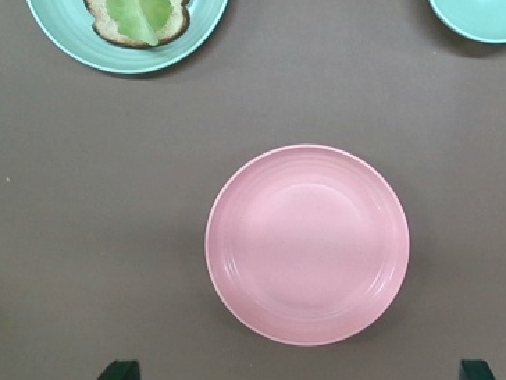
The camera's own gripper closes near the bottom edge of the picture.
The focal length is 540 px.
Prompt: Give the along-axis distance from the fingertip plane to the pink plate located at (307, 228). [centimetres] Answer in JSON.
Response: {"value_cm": 38.0}

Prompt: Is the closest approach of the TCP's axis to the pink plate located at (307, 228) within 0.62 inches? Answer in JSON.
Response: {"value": false}

